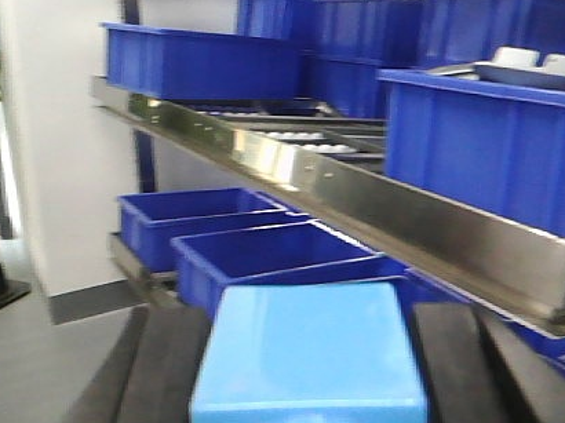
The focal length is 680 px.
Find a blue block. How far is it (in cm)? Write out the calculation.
Position in the image: (309, 403)
Edges: (192, 403), (426, 403)
Span in pixels = 426 - 192 = 234 px
Physical span: about 3.0 cm
Depth = focal length * physical span / span in pixels = 680 * 3.0 / 234 = 8.7 cm
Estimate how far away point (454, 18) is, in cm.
150.8
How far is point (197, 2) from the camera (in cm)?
252.0
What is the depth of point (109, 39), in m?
2.057
